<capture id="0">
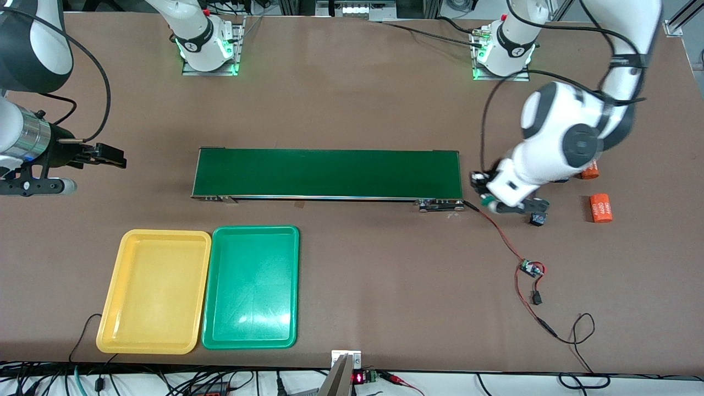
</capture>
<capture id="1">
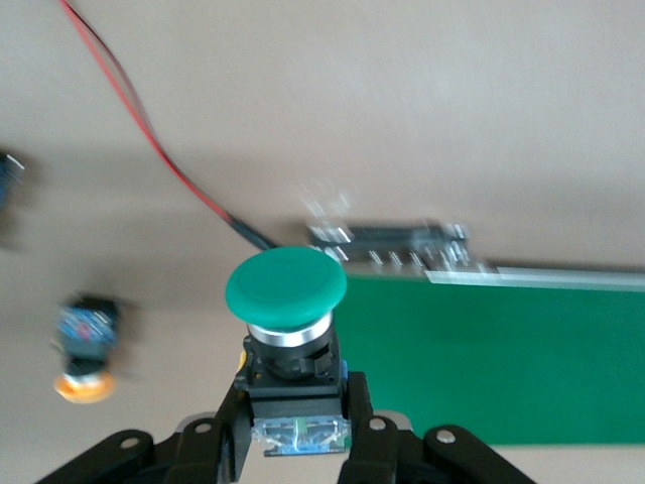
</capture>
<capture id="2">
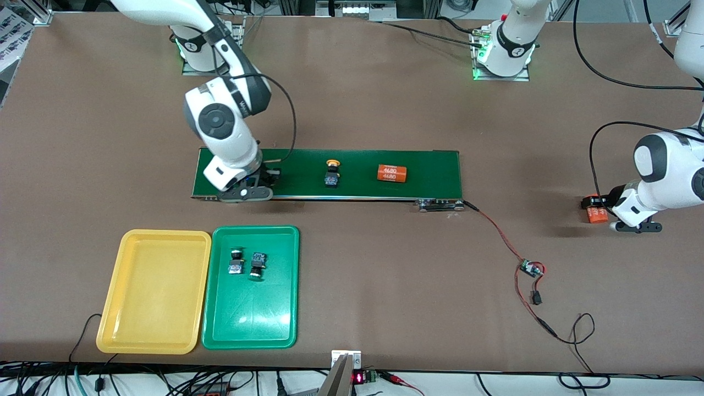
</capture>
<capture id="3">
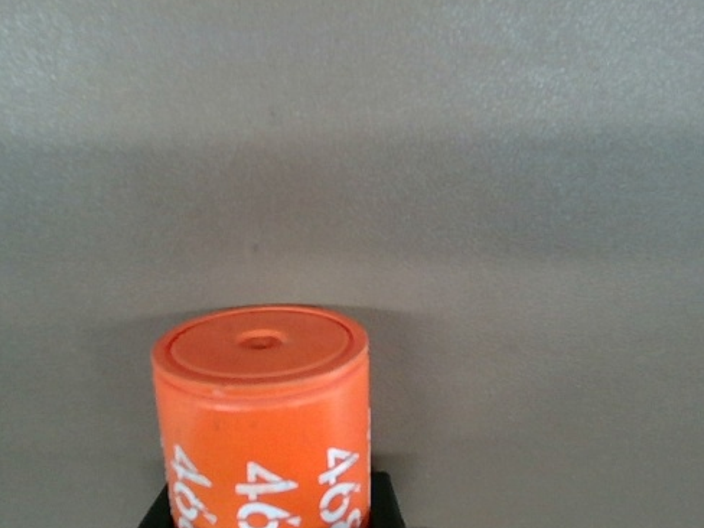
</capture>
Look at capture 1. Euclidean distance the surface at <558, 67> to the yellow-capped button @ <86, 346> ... 16.8 in.
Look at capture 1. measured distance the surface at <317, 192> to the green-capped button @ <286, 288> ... 7.7 in.
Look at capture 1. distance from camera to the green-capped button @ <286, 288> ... 4.9 in.
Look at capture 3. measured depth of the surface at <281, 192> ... 5.3 in.
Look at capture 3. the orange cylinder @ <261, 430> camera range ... 4.2 in.
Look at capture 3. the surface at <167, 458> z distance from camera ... 4.7 in.
